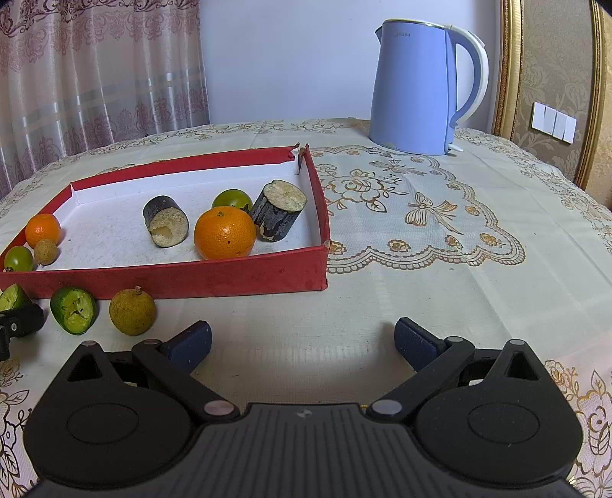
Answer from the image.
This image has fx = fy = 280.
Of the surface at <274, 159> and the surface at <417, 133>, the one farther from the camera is the surface at <417, 133>.
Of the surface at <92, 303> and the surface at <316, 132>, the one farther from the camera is the surface at <316, 132>.
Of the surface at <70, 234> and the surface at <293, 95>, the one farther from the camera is the surface at <293, 95>.
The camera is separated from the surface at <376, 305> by 0.17 m.
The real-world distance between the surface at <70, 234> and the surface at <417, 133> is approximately 0.50 m.
